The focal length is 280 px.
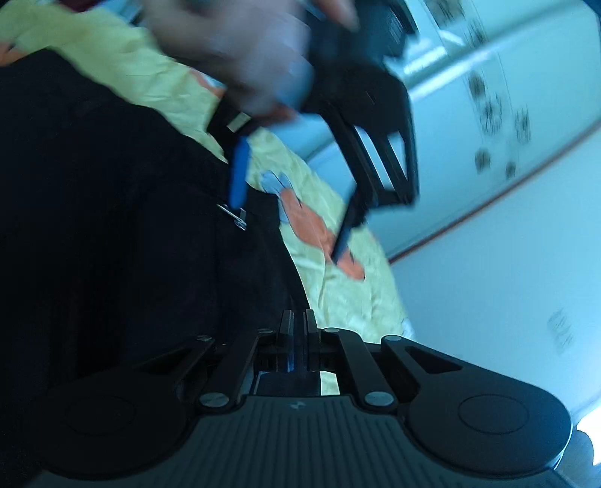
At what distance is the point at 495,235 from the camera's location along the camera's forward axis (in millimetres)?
1278

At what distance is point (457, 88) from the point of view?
982 mm

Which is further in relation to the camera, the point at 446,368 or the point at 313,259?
the point at 313,259

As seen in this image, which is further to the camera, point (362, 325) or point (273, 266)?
point (362, 325)

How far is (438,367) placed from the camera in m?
0.073

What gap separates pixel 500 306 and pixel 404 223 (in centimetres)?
71.3

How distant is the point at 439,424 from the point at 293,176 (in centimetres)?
40.0

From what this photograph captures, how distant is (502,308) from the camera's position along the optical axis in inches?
43.87

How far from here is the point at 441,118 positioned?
109.3cm

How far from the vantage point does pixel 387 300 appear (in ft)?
1.631

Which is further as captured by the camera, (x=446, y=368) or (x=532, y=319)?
(x=532, y=319)

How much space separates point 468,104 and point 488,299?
3.210 feet

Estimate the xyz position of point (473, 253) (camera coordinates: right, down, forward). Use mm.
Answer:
(950, -10, 1331)

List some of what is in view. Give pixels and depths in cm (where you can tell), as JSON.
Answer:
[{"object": "pants", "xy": [113, 225]}, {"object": "bedsheet", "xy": [338, 300], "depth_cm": 34.6}, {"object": "pale wall", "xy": [488, 263], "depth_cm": 125.2}]

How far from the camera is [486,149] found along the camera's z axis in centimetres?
121.8

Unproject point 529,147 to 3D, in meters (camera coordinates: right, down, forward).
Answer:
(1.436, -0.676, 1.219)

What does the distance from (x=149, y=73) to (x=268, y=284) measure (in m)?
0.292

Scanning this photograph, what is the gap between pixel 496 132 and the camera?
114.6 centimetres
